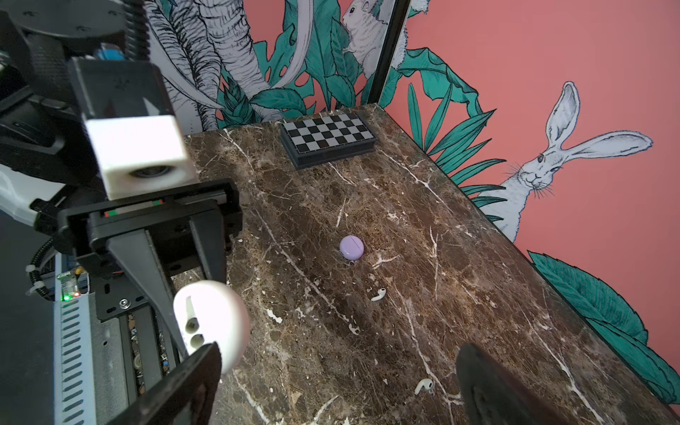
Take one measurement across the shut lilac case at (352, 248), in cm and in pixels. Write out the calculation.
Physical size ≈ 4.8 cm
Endpoints: (345, 237), (359, 258)
Apparent size = √((359 − 345)² + (258 − 237)²) = 25 px
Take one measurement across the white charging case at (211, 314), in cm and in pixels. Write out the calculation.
Physical size ≈ 4.7 cm
Endpoints: (200, 281), (230, 369)
Apparent size = √((230 − 200)² + (369 − 281)²) = 93 px
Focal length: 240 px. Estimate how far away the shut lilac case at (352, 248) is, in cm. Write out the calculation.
Distance from the camera = focal length × physical size ÷ apparent size = 240 × 4.8 ÷ 25 = 46.1 cm
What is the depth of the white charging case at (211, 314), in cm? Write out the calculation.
Distance from the camera = focal length × physical size ÷ apparent size = 240 × 4.7 ÷ 93 = 12.1 cm
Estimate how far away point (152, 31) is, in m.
0.46
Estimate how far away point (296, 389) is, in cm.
34.9
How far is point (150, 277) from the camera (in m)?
0.14
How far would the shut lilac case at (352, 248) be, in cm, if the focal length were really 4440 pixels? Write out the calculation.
Distance from the camera = focal length × physical size ÷ apparent size = 4440 × 4.8 ÷ 25 = 852.5 cm
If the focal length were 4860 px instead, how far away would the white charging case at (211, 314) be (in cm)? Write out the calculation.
Distance from the camera = focal length × physical size ÷ apparent size = 4860 × 4.7 ÷ 93 = 245.6 cm
